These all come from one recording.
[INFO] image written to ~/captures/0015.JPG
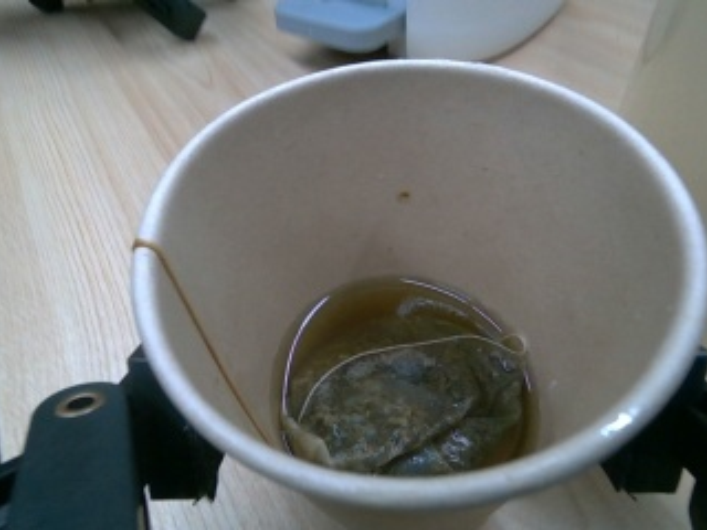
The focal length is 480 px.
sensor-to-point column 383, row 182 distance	0.10 m
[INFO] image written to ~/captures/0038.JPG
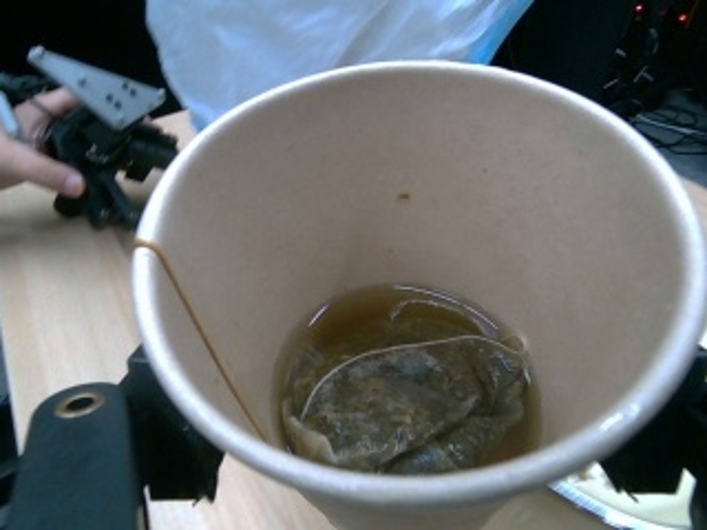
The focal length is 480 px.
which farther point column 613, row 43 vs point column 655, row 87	Point column 655, row 87
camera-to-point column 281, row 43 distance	0.24 m
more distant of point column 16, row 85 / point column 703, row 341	Point column 16, row 85
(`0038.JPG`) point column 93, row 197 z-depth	0.38 m
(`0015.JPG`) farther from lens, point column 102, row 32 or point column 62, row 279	Point column 102, row 32
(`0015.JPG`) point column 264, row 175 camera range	0.09 m
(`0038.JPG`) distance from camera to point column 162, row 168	0.44 m
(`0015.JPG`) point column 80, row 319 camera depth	0.16 m
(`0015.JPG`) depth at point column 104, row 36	0.31 m
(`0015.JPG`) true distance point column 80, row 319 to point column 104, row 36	0.24 m
